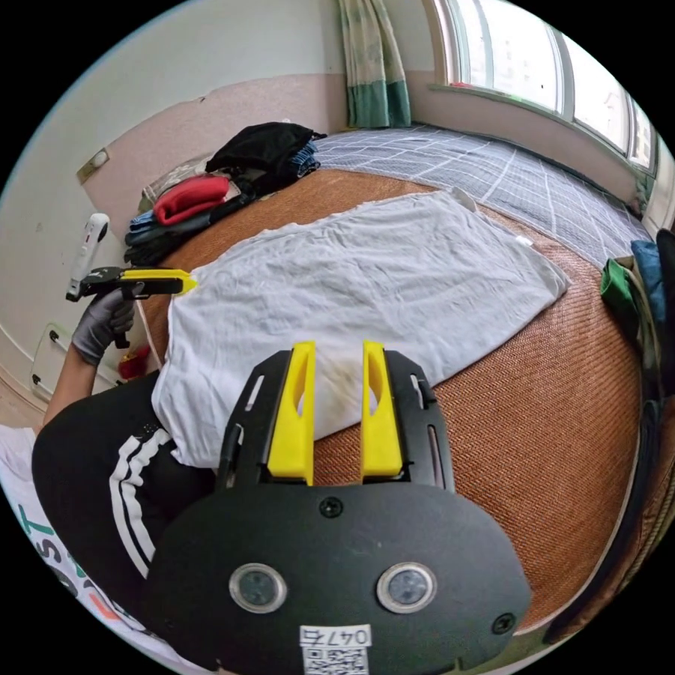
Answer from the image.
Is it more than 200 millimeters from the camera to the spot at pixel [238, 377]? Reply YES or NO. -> YES
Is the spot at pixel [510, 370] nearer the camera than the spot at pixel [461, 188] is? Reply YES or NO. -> YES
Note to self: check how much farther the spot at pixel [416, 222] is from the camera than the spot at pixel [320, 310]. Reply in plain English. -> Looks like 100 millimeters.
